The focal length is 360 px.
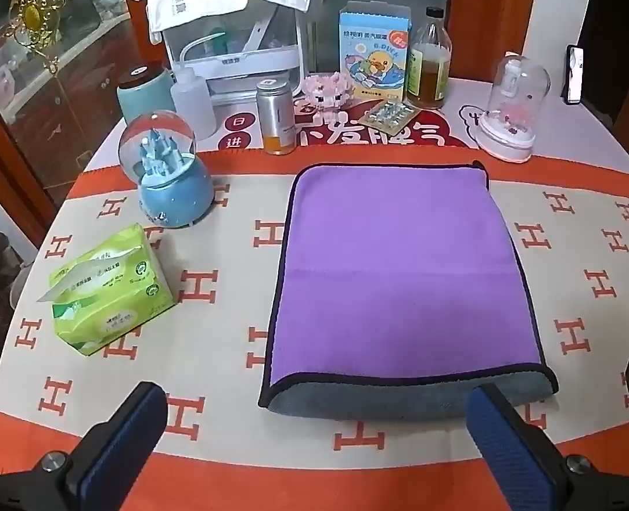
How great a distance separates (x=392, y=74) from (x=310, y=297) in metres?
0.456

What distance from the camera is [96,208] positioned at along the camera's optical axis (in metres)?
0.495

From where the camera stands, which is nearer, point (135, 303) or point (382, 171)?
point (135, 303)

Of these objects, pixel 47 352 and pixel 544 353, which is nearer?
pixel 544 353

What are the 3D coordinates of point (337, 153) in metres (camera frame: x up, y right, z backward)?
(0.155, 0.034, -0.530)

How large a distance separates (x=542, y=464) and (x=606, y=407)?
1.200 ft

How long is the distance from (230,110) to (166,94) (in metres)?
0.142

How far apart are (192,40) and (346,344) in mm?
591

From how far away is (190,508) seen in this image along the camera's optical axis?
0.249m

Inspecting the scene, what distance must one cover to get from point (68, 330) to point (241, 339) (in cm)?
18.8

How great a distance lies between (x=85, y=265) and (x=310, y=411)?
0.267 metres

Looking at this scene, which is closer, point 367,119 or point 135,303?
point 135,303

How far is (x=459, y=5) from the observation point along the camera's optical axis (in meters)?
0.591

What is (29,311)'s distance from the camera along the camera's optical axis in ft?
1.260

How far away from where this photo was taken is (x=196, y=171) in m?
0.426

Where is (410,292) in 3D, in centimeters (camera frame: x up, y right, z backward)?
(-3.9, 10.3, -37.3)

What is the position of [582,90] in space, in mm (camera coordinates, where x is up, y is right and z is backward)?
(451, 697, -666)

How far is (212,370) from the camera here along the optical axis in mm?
334

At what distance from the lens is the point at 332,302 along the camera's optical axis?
37.0cm

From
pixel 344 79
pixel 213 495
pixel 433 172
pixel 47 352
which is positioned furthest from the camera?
pixel 344 79

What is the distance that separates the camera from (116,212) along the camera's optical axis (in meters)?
0.484

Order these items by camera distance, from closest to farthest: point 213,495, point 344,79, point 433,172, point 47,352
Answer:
point 213,495 < point 47,352 < point 433,172 < point 344,79

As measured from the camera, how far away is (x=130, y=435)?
80 millimetres
